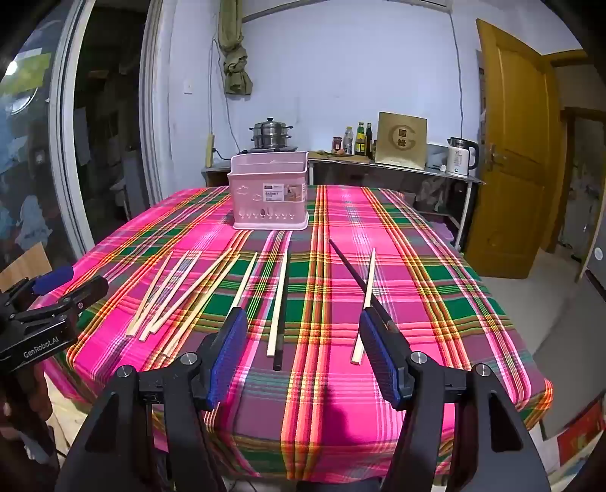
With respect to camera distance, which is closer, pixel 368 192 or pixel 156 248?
pixel 156 248

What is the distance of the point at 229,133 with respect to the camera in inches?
63.70

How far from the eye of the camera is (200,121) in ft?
4.186

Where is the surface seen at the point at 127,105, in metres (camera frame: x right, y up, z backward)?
(-2.123, 1.817, -1.785)

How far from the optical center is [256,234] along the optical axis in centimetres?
41.9

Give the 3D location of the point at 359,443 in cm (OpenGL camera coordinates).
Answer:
(4.2, -13.6, -12.2)

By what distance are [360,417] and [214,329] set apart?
0.165 meters

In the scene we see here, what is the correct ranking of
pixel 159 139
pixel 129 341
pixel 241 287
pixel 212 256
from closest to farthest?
pixel 129 341
pixel 241 287
pixel 212 256
pixel 159 139

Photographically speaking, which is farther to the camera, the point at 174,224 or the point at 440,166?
the point at 440,166

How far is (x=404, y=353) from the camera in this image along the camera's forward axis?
74mm

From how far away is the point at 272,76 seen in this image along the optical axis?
4.730 feet

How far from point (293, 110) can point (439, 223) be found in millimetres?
1397

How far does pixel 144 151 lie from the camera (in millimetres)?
1132

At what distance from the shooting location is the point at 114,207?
85.87 inches

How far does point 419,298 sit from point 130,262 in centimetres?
46.5

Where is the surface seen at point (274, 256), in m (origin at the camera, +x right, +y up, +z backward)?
(-0.041, -0.004, -0.353)

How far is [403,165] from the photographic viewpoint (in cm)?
119.9

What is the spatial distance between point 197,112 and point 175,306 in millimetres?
1493

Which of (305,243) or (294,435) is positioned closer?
(294,435)

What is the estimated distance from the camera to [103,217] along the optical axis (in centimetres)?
215.7

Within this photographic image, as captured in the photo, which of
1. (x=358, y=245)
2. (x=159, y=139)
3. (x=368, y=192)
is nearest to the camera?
(x=358, y=245)

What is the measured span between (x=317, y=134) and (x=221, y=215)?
1407mm

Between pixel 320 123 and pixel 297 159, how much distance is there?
1372 millimetres
